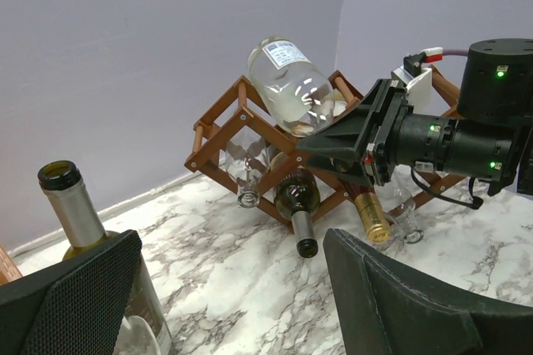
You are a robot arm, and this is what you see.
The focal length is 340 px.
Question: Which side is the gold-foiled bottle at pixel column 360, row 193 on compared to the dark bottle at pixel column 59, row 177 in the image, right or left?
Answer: right

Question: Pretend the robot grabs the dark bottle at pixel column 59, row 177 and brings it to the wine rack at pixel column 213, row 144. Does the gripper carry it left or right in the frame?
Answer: right

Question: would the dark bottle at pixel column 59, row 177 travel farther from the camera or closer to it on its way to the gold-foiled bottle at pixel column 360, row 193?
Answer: farther

